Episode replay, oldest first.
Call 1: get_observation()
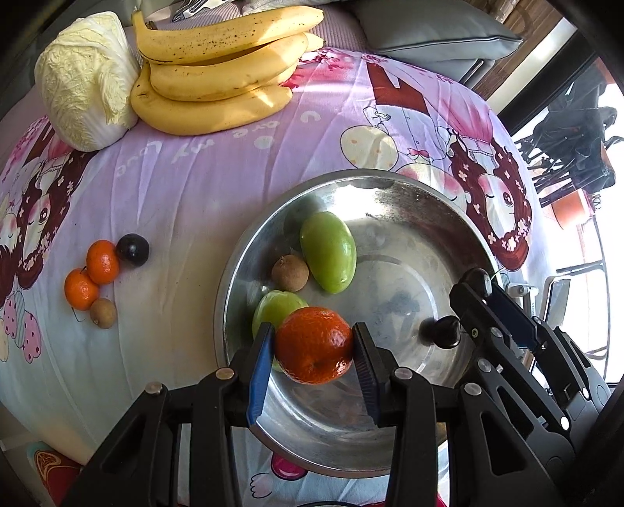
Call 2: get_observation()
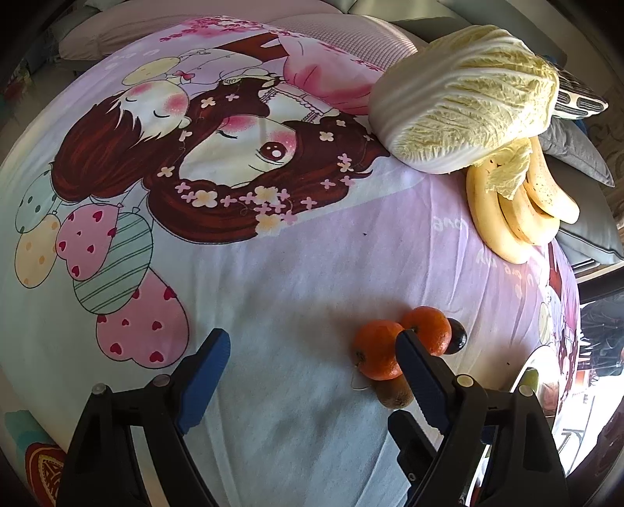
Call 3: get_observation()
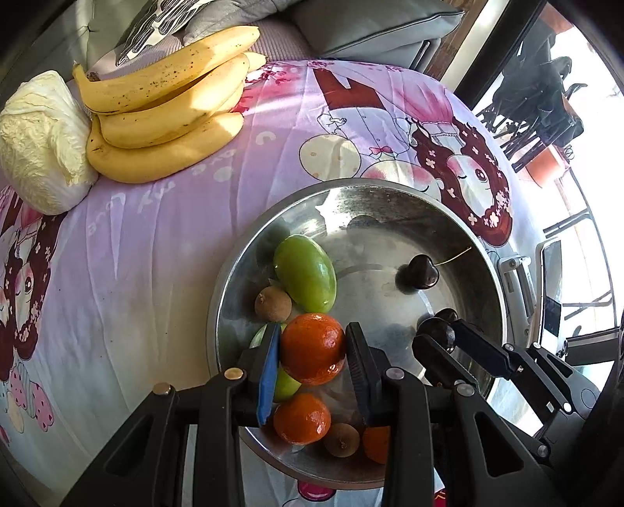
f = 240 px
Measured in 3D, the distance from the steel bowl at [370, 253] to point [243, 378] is 14.5 centimeters.
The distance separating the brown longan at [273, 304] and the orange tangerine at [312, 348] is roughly 5.5 centimeters.
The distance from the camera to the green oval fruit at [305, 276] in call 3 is 15.0 centimeters.
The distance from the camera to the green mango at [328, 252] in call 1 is 15.4 centimeters.
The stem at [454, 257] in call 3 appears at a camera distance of 18.5 centimeters.
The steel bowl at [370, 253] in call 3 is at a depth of 19.2 centimeters.
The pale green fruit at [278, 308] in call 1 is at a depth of 14.2 centimeters.
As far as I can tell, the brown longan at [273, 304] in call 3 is 15.4 centimeters from the camera.
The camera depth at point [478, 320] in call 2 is 17.7 centimeters.
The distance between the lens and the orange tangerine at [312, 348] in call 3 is 10.6 centimeters.
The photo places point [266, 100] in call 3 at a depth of 23.1 centimeters.
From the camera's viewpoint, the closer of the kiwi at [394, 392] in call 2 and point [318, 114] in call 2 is the kiwi at [394, 392] in call 2.
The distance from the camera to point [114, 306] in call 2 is 11.0 centimeters.
